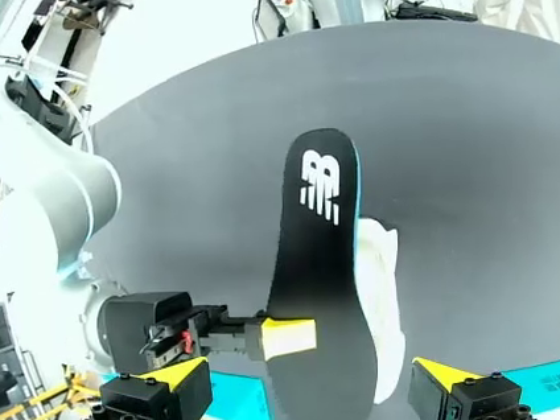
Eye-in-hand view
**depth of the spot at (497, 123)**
around 34.2 centimetres

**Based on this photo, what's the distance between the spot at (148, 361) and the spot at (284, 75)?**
around 48.2 centimetres

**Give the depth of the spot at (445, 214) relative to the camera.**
around 36.8 centimetres

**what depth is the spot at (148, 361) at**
around 14.3 centimetres

